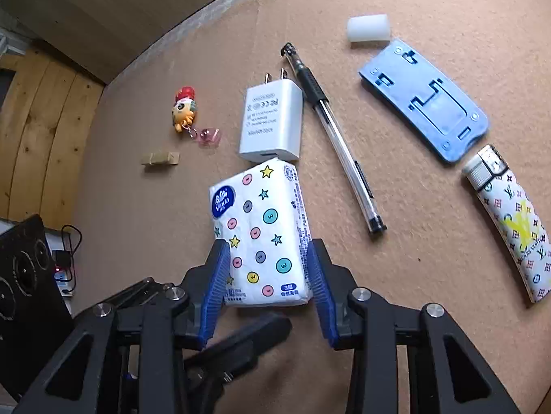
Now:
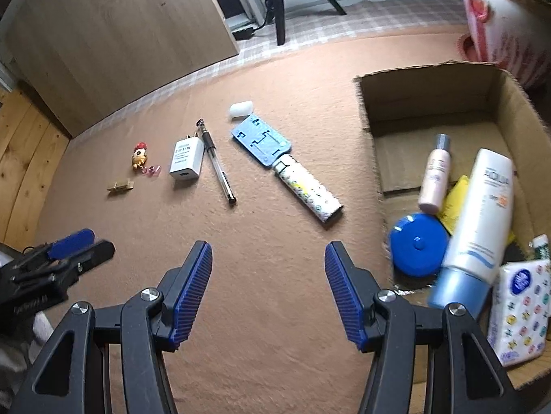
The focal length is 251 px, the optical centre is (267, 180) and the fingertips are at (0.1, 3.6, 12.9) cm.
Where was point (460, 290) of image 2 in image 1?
out of view
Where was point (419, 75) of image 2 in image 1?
out of view
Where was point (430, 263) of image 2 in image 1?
out of view
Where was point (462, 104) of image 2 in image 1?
out of view
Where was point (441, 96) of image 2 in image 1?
out of view
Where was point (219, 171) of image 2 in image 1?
[345, 155]
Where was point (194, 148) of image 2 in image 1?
[286, 103]
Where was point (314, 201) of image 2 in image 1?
[533, 265]
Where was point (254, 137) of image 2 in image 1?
[414, 90]
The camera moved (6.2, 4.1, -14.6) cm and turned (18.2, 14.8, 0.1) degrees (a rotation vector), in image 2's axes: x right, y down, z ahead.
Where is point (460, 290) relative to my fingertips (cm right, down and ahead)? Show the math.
Same point in image 1: out of view, so can't triangulate
Depth: about 11.6 cm
Right of the camera: about 12.7 cm
Down from the camera: about 7.2 cm
Offset = (right, down, depth) - fingertips = (12.7, 7.2, 11.6) - (0.1, 3.6, 12.9) = (12.6, 3.6, -1.3) cm
Between the fingers? no
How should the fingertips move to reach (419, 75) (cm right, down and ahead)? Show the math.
Same point in image 1: out of view, so can't triangulate
Depth: about 18.4 cm
Right of the camera: about 13.9 cm
Down from the camera: about -9.6 cm
Offset = (right, down, depth) - fingertips = (13.9, -9.6, 18.4) - (0.1, 3.6, 12.9) = (13.8, -13.2, 5.5) cm
Between the fingers? no
